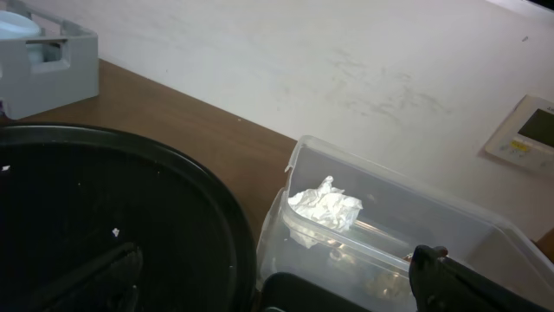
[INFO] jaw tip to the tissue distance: 261 millimetres
